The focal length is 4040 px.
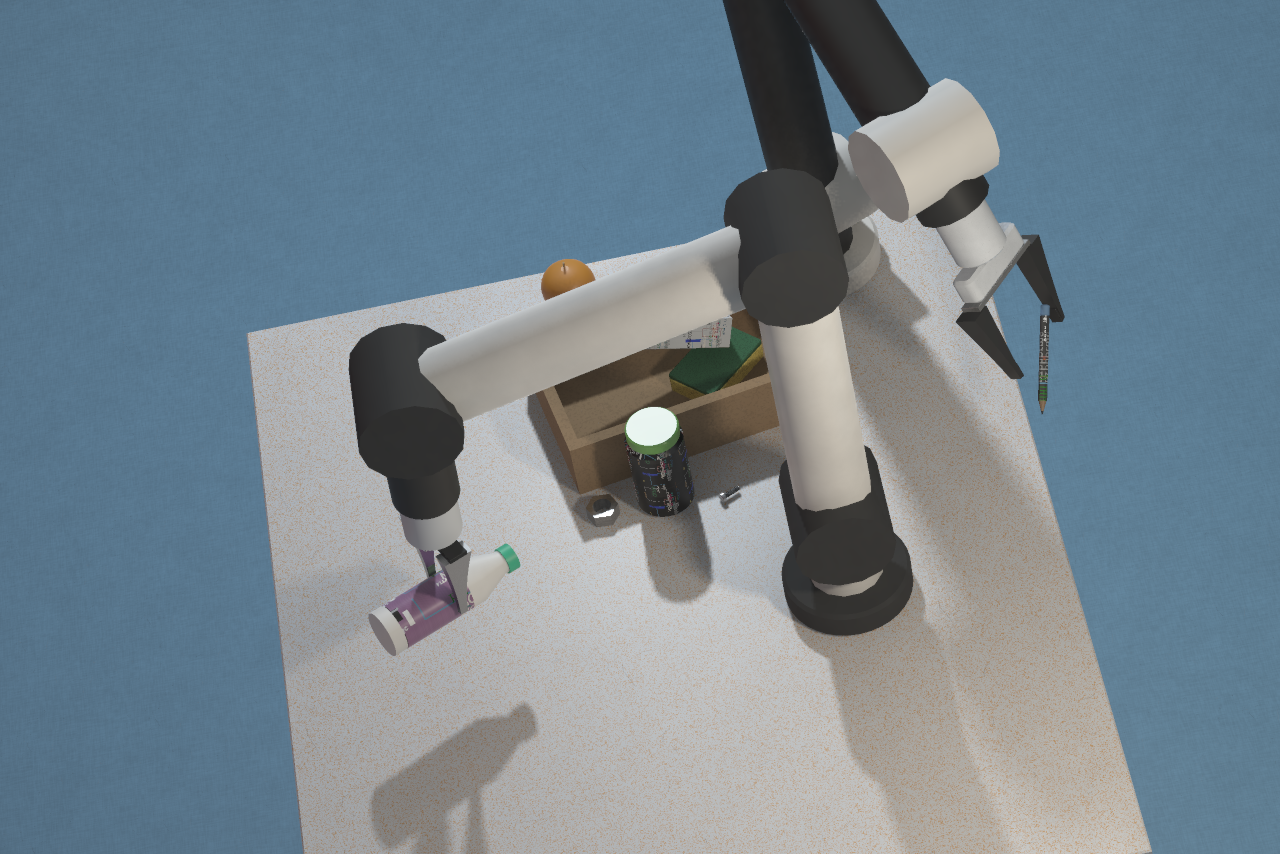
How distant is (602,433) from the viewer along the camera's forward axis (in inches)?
176.88

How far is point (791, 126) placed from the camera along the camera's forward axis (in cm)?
453.1

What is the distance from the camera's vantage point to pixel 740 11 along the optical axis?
4.437m

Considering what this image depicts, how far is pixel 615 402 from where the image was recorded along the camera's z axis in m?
4.619

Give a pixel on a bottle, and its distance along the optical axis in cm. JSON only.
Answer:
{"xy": [437, 601], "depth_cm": 428.0}

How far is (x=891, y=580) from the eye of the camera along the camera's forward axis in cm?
434.8

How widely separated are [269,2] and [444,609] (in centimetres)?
237.7

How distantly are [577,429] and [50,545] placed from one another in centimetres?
139.7

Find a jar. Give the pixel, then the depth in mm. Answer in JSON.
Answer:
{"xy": [658, 462], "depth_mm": 4422}

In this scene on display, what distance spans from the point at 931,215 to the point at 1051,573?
448mm

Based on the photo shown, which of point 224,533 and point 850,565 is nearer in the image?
point 850,565

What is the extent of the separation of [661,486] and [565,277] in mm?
351

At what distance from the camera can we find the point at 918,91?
13.640ft

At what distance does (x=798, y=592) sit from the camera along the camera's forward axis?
4355 mm

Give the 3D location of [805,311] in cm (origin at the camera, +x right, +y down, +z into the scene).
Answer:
(16.3, -11.4, 398.4)

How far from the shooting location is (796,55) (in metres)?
4.481

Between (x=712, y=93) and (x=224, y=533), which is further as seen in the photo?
(x=712, y=93)

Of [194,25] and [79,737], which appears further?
[194,25]

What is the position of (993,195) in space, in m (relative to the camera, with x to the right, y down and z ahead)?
(0.521, -0.341, 5.951)
